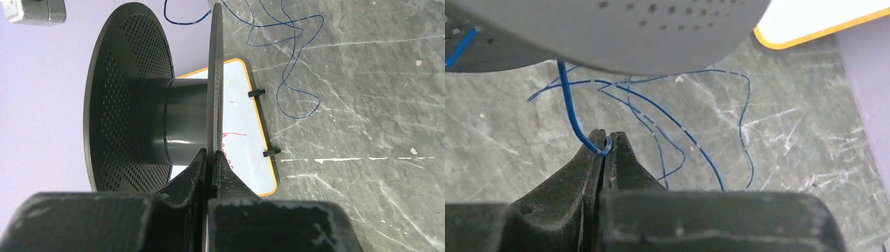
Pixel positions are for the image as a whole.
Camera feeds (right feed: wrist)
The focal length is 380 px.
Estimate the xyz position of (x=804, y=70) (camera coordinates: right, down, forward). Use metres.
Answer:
(0.176, -0.072, 0.516)

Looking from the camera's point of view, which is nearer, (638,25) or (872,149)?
(638,25)

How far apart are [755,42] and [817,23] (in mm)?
79

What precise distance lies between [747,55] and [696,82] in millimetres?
83

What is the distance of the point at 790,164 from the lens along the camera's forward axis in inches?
19.82

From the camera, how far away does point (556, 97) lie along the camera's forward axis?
0.352 meters

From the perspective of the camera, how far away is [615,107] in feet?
1.255

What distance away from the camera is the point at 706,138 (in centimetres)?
43.9

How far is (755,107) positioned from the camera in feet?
1.558

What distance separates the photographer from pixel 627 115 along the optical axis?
389 millimetres

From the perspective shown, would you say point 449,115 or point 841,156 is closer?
point 449,115

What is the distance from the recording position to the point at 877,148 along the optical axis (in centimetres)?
58.3

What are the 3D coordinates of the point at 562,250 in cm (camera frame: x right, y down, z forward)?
(-1.3, 1.5, 4.8)

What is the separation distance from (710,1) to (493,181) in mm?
303

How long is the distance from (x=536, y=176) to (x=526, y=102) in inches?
2.70

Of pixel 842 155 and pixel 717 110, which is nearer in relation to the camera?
pixel 717 110

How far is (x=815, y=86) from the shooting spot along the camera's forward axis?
52.6cm
